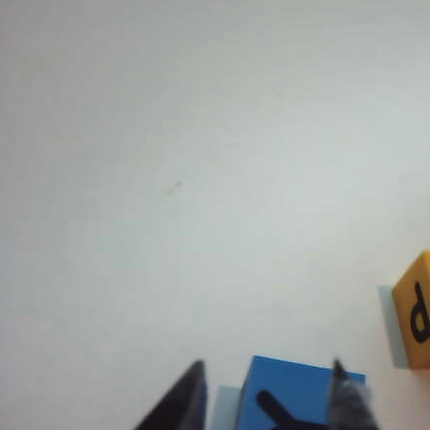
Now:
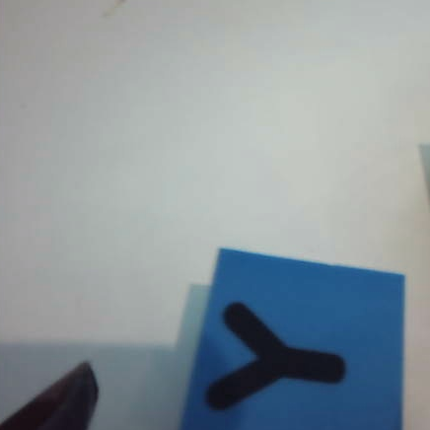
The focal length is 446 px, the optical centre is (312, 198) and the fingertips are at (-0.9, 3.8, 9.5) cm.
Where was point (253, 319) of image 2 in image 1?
[274, 401]
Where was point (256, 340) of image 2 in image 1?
[276, 414]
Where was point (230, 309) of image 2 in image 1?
[260, 394]
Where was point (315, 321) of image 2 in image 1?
[310, 403]
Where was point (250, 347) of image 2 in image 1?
[272, 418]
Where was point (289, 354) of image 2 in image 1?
[295, 424]
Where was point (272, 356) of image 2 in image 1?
[285, 424]
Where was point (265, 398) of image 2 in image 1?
out of view
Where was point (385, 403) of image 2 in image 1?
out of view
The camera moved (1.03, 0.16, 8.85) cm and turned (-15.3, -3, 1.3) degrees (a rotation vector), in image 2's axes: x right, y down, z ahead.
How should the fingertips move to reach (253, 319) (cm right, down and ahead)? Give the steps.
In image 1: (274, 401)
Lens distortion: small
Corrected for the turn = (274, 401) rotated by (15.3, 3, -1.3) degrees = (303, 270)
Shift in x = 303 - 253 = 50 px
Pixels from centre = 303 - 312 = -9 px
Depth = (focal length * move right - pixels from centre * move ahead) / shift = (446 * 1.03 - (-9) * 8.85) / 50 = (459.38 - (-79.65)) / 50 = 539.03 / 50 = 10.8 cm
Right of the camera = (x - centre x) * depth / focal length = (253 - 312) * 10.8 / 446 = -1.4 cm
Down from the camera = (y - centre y) * depth / focal length = (319 - 198) * 10.8 / 446 = 2.9 cm
From the fingertips = (right, down, depth) - fingertips = (-1.4, 2.9, 10.8) - (-0.9, 3.8, 9.5) = (-0.5, -0.9, 1.3) cm
Would closing now pinch that exact spot? no
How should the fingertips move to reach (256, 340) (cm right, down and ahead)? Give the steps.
In image 1: (276, 414)
Lens distortion: small
Corrected for the turn = (276, 414) rotated by (15.3, 3, -1.3) degrees = (305, 281)
Shift in y = 281 - 340 = -59 px
Pixels from centre = 281 - 198 = 83 px
Depth = (focal length * move down - pixels from centre * move ahead) / shift = (446 * 0.16 - 83 * 8.85) / (-59) = (71.36 - 734.55) / (-59) = -663.19 / (-59) = 11.2 cm
Right of the camera = (x - centre x) * depth / focal length = (256 - 312) * 11.2 / 446 = -1.4 cm
Down from the camera = (y - centre y) * depth / focal length = (340 - 198) * 11.2 / 446 = 3.6 cm
From the fingertips = (right, down, depth) - fingertips = (-1.4, 3.6, 11.2) - (-0.9, 3.8, 9.5) = (-0.5, -0.2, 1.7) cm
Would closing now pinch that exact spot? no
